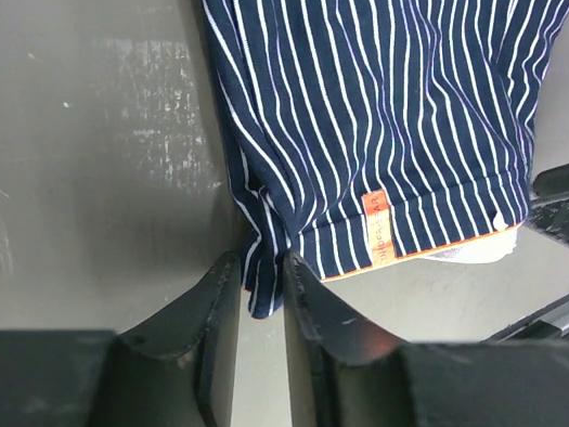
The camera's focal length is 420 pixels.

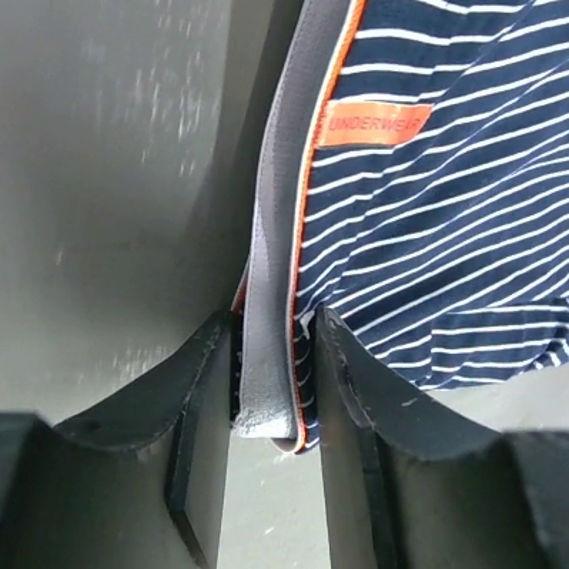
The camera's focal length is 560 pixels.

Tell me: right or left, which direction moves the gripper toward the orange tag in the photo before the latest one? right
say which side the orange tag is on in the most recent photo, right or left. right
